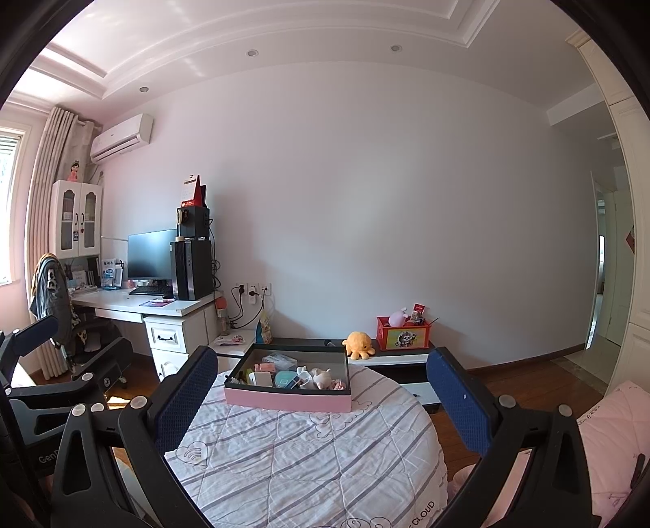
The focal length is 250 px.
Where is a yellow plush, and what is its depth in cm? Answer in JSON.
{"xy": [357, 343], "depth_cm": 142.3}
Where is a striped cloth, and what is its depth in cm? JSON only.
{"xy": [369, 466], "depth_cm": 32.2}
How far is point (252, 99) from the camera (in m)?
1.56
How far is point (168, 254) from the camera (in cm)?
155.7
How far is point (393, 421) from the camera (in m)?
0.44
